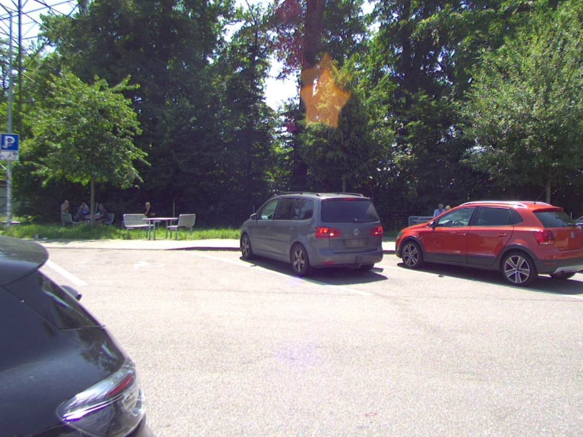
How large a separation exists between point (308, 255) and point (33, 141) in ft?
88.5

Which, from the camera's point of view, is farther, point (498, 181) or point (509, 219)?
point (498, 181)

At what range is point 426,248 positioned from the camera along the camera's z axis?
10.1m

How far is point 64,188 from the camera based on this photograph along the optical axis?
3003 cm

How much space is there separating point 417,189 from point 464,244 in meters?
16.7

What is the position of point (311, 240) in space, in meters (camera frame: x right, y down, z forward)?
(0.38, 0.40, 8.95)

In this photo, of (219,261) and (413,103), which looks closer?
(219,261)

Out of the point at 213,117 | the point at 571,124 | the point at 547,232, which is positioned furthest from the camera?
the point at 213,117

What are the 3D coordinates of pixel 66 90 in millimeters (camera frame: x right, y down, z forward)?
(-8648, -4746, 17635)

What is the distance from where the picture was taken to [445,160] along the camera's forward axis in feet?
79.3

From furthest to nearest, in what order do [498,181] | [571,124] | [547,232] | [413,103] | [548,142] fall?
[413,103], [498,181], [548,142], [571,124], [547,232]

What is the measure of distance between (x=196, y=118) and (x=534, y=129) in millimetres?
17541

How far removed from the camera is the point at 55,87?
1740 cm

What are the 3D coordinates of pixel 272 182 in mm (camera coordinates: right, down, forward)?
(-1283, -2298, 30527)

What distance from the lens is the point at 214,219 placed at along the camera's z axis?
29.4 metres

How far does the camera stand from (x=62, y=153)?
1731cm

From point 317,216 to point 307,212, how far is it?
1.73 feet

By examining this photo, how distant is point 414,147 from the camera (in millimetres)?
27020

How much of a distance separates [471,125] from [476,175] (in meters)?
2.72

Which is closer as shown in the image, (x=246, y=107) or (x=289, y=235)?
(x=289, y=235)

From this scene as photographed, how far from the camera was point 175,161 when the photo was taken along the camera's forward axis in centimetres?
2610

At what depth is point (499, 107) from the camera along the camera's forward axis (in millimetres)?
18978

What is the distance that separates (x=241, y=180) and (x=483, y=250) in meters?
20.9
